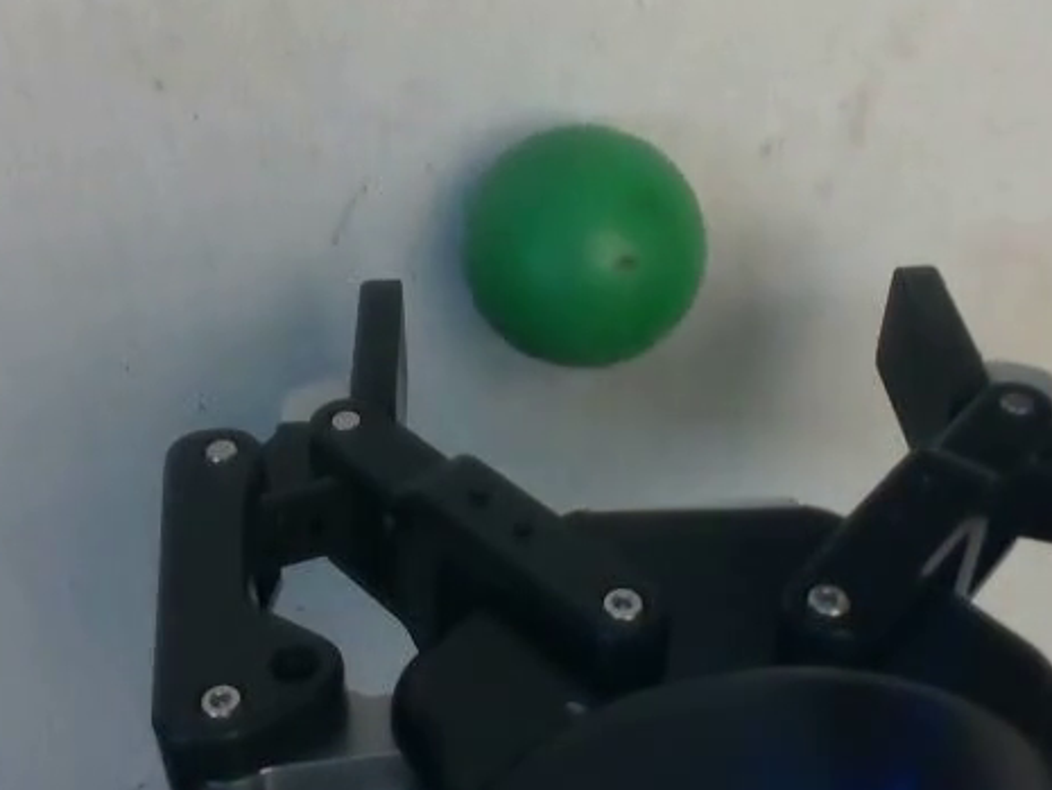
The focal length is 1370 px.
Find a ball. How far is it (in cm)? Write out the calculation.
Position in the image: (584, 243)
Edge pixels: (462, 244), (706, 244)
Size in the image = 706 - 462 = 244 px
Real size ≈ 4.3 cm
Distance = focal length · real size / size in the image = 1370 · 4.3 / 244 = 24.1 cm
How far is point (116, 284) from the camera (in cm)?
27.1
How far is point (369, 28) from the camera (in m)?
0.245
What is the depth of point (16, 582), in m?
0.313
